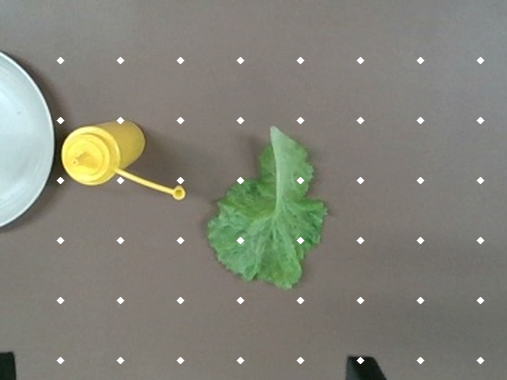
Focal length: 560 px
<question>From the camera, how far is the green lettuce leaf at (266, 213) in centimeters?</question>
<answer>57.7 centimetres</answer>
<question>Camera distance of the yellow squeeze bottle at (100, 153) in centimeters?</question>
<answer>44.2 centimetres</answer>
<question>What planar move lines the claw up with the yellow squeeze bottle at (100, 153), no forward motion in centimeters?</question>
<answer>left: 8.2 centimetres, up: 3.6 centimetres</answer>
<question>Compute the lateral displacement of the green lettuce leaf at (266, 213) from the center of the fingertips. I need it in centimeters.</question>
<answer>right: 5.9 centimetres</answer>
